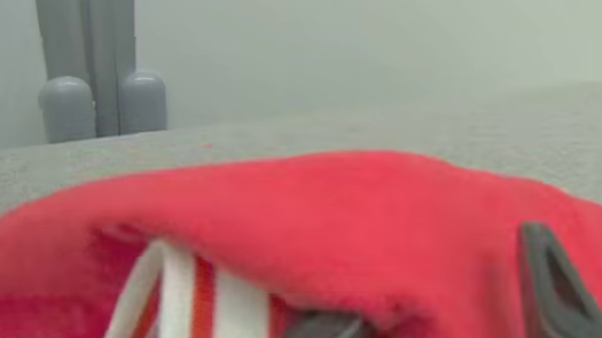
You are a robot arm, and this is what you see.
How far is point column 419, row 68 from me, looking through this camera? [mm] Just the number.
719

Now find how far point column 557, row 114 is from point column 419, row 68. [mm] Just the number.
285

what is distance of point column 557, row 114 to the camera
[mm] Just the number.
454

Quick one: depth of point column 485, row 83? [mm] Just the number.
780

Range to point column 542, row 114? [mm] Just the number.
449

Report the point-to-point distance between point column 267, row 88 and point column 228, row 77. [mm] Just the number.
47

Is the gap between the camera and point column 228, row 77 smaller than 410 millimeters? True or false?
false

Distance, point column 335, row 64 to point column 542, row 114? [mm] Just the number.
277

